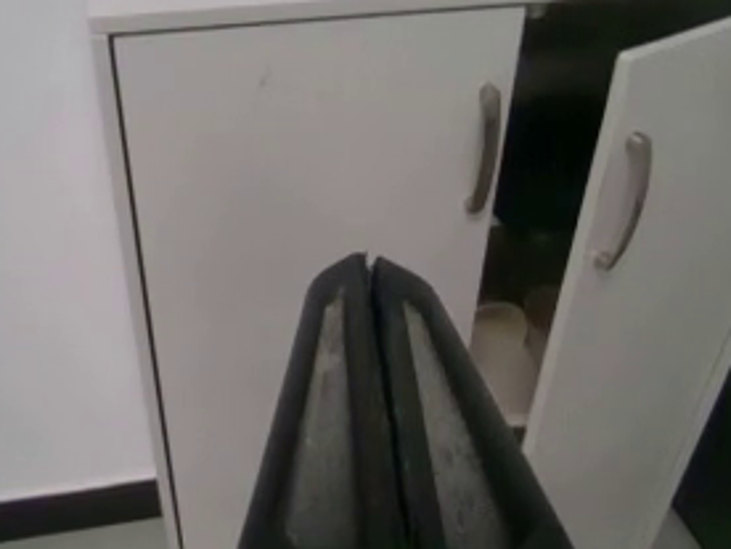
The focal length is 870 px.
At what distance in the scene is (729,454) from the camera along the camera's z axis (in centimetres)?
100.1

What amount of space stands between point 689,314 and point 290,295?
1.064 feet

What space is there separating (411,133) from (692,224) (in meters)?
0.23

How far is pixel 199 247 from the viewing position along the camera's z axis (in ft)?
1.75

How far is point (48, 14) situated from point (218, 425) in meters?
0.36

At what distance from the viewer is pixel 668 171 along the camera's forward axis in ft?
1.90

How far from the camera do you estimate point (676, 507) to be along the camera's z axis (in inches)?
43.99

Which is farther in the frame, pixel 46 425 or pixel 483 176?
pixel 46 425

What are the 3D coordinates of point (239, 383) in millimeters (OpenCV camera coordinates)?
(-90, 77, 611)

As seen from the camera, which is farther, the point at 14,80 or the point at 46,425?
the point at 46,425

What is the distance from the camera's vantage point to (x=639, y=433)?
0.78 m

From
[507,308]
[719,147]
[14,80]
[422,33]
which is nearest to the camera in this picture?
[422,33]

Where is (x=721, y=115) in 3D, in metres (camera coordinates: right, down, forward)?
(0.225, -0.100, 0.576)

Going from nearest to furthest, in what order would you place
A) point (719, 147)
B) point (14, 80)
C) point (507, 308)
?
point (719, 147)
point (14, 80)
point (507, 308)

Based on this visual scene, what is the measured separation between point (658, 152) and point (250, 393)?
31.4 centimetres

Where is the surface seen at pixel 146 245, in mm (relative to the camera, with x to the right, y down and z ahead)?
(-131, -17, 517)

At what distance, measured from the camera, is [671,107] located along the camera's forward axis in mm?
538

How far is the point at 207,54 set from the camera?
1.519 feet

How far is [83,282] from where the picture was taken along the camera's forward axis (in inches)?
33.52

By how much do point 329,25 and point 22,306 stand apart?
1.700 ft

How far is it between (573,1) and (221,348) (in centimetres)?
30.6

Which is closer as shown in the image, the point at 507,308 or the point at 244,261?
the point at 244,261

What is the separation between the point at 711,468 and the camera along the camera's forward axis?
104.3 cm
